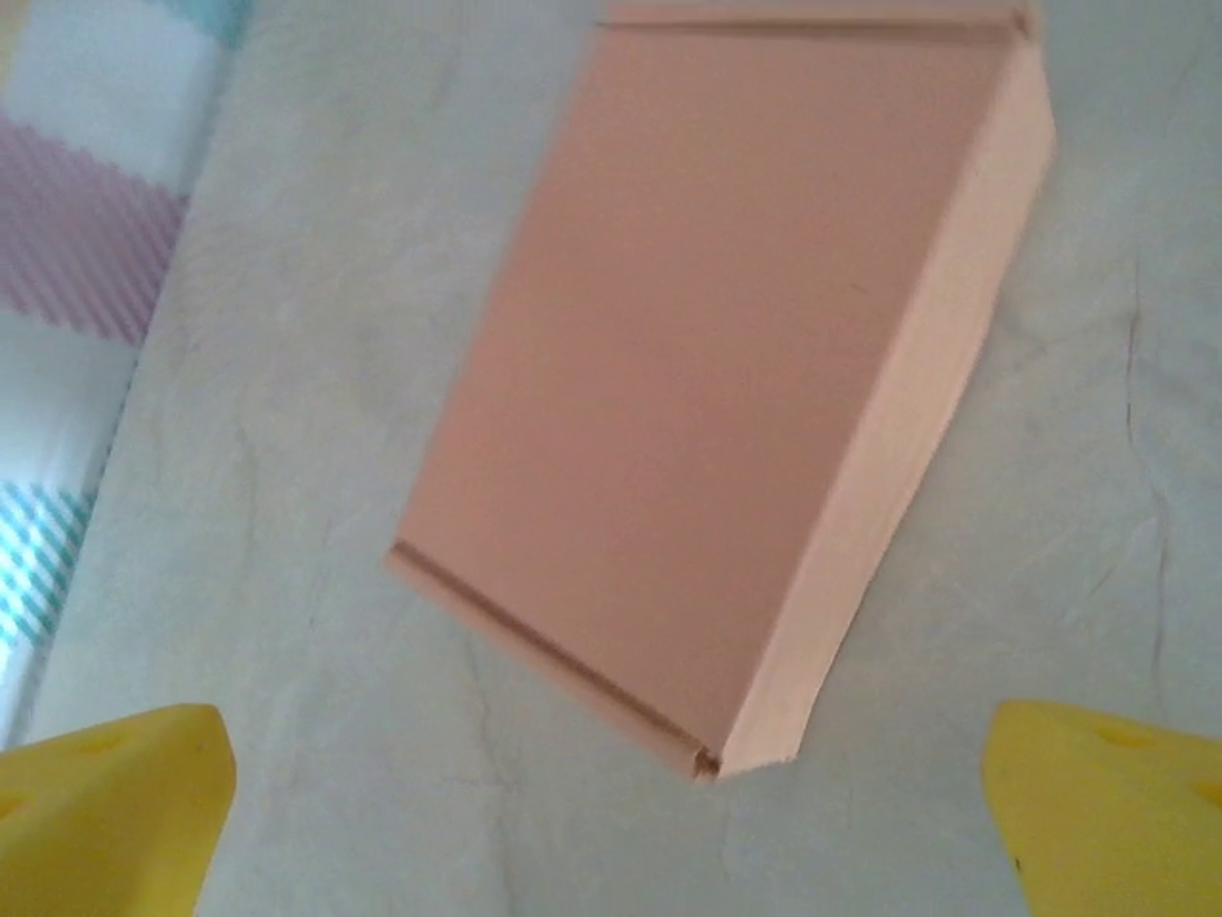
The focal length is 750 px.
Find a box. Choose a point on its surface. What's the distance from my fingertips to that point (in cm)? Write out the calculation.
Where the fingertips would meet: pixel (606, 745), depth ≈ 9.3 cm
Box: pixel (707, 390), depth ≈ 15.2 cm
Ahead = object depth - fingertip depth = 15.2 - 9.3 = 5.9 cm
Right of the fingertips ≈ 2.1 cm
Down from the fingertips ≈ -4.9 cm
Straight-line distance = √(ahead² + right² + down²) = √(5.9² + 2.1² + (-4.9)²) = 8.0 cm
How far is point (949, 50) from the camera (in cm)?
13.6
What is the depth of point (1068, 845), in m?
0.08
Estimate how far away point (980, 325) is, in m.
0.16
